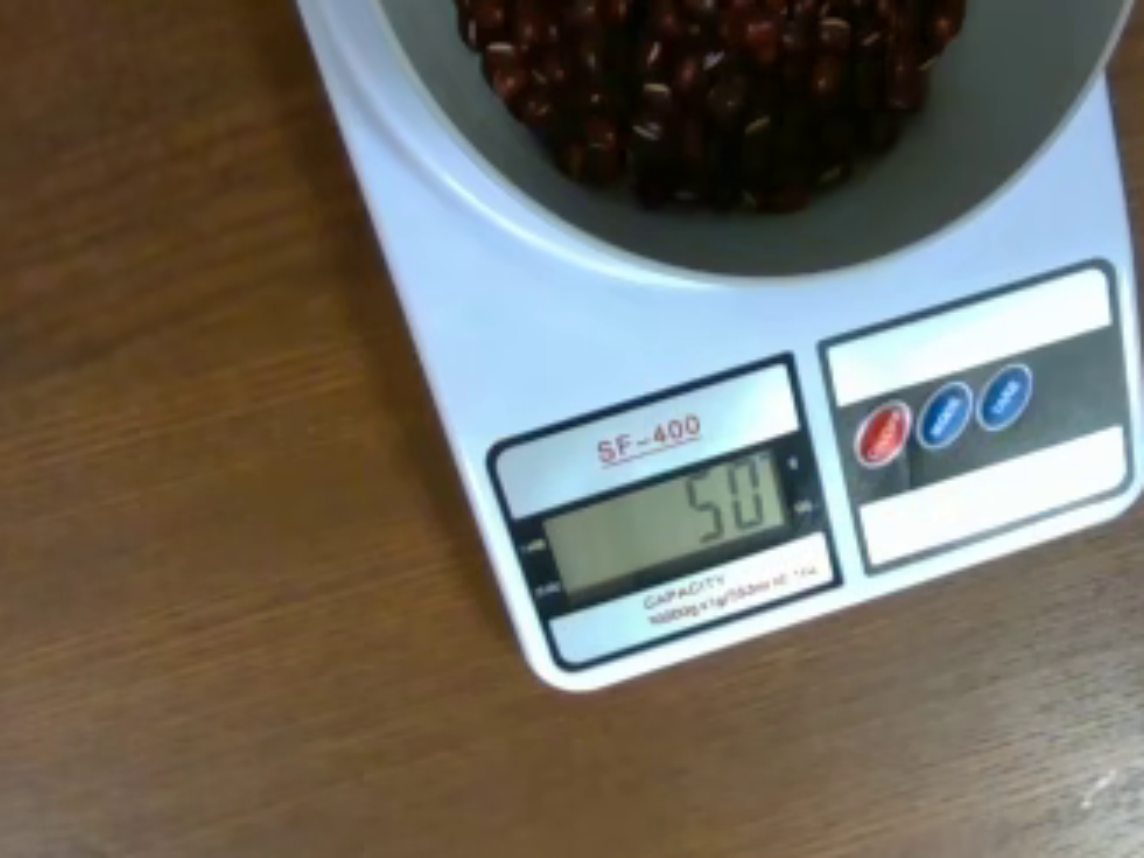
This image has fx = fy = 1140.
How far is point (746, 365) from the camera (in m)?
0.240
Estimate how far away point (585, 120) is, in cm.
20.0
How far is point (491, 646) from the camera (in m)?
0.269
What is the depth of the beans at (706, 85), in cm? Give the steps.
Actual size ≈ 7.8 cm
Edges: (491, 85), (928, 85)
Apparent size = 928 − 491 = 437 px
Distance = focal length × actual size / apparent size = 1140 × 7.8 / 437 = 20.3 cm
